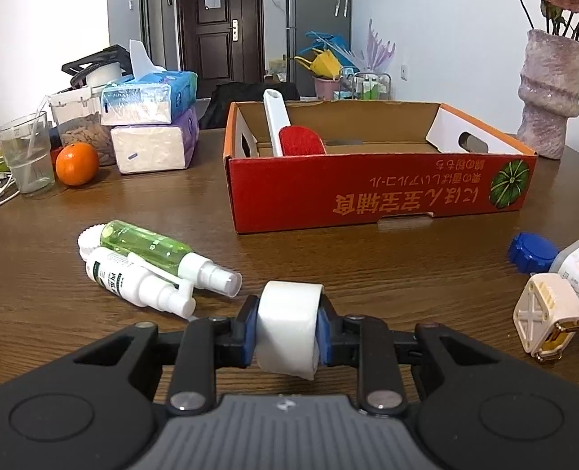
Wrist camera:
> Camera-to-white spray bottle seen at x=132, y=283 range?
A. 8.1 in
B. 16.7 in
A. 8.1 in
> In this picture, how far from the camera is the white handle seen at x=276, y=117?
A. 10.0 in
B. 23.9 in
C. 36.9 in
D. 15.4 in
D. 15.4 in
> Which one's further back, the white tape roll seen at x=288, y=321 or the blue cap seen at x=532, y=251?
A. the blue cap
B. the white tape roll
A. the blue cap
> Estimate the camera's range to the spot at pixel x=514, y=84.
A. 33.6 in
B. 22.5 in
A. 33.6 in
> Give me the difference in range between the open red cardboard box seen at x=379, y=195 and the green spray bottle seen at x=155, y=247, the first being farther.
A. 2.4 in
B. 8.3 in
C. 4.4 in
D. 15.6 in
A. 2.4 in
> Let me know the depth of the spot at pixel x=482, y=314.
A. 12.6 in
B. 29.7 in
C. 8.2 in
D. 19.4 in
C. 8.2 in
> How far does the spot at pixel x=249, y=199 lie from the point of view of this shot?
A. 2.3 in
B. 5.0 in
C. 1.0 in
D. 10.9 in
D. 10.9 in
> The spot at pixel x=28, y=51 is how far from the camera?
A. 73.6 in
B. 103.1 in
A. 73.6 in
